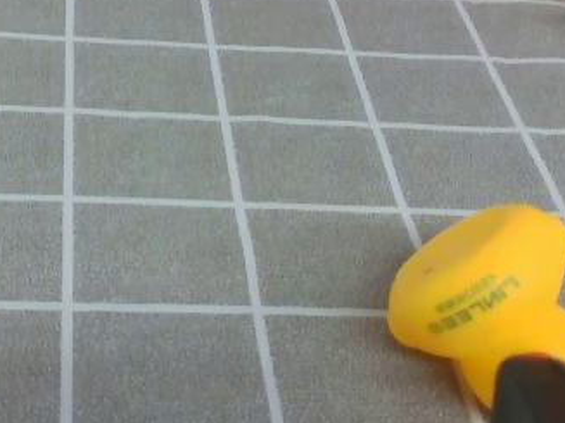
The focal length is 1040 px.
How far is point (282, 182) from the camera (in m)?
0.313
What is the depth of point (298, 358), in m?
0.263
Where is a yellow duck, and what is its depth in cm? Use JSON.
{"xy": [474, 296], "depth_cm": 23.9}
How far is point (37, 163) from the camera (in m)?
0.309
